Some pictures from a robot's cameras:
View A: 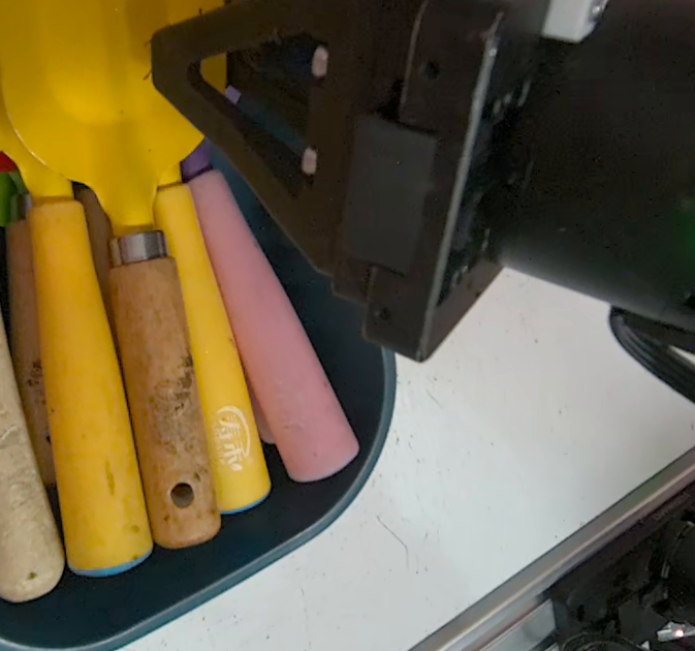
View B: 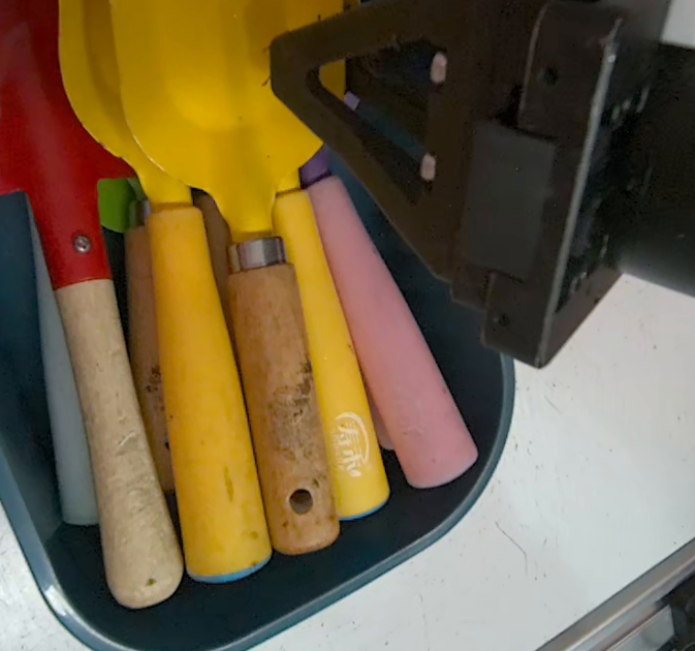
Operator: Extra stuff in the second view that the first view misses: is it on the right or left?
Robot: Left.
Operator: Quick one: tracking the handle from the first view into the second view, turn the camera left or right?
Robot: Right.
